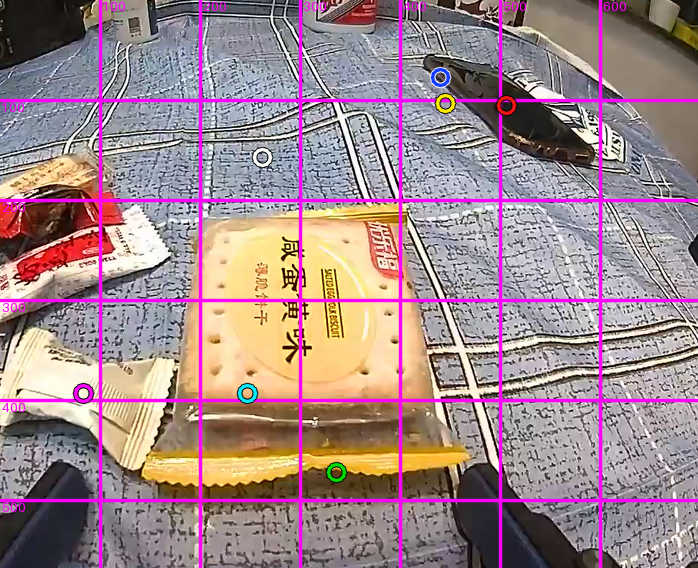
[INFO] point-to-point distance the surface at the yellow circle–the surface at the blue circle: 6cm.
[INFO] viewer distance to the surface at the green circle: 11cm.
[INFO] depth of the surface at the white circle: 21cm.
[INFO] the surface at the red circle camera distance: 30cm.
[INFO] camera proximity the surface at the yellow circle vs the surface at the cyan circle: The surface at the cyan circle.
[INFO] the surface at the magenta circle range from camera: 10cm.
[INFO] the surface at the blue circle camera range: 33cm.
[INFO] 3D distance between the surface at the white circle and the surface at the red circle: 20cm.
